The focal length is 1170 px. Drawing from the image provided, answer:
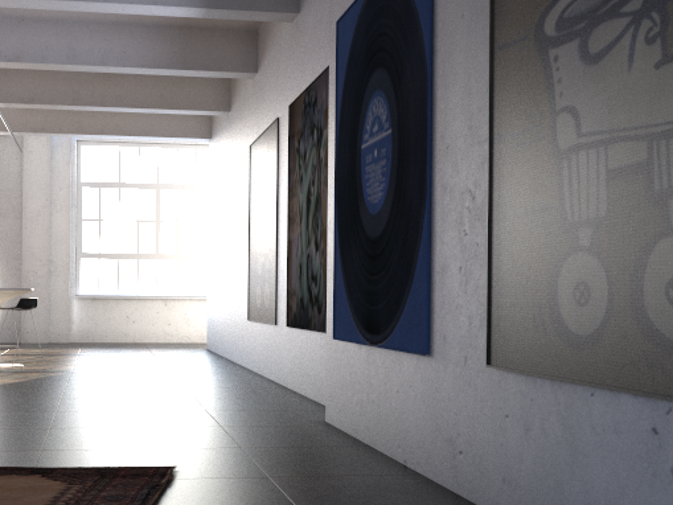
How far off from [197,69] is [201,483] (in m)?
8.88

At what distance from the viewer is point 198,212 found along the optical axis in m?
22.3

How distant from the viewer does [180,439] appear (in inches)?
274

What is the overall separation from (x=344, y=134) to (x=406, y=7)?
5.25 ft

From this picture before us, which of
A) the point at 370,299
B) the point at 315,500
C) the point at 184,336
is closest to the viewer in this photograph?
the point at 315,500

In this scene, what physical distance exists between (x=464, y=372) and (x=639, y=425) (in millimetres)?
1662

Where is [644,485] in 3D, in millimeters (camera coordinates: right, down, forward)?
(887, 672, 3362)

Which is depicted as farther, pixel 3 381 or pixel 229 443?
pixel 3 381

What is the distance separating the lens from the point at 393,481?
17.8 ft

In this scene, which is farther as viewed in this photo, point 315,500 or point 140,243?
point 140,243

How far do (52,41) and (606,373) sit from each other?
10.8m

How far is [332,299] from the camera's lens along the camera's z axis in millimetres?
7916

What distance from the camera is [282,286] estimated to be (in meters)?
11.6

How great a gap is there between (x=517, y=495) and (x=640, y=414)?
1082mm

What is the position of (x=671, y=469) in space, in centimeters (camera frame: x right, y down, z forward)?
(92, 60, 321)

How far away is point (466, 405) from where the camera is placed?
500 centimetres

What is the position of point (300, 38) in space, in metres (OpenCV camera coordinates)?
(-0.33, -1.94, 10.73)

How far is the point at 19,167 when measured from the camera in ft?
70.0

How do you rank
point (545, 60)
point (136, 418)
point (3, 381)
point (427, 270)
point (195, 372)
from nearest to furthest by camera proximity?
point (545, 60), point (427, 270), point (136, 418), point (3, 381), point (195, 372)

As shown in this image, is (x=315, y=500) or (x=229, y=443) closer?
(x=315, y=500)

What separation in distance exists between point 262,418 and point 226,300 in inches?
332

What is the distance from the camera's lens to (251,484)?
5.29 meters

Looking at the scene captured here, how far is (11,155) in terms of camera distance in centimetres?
2132
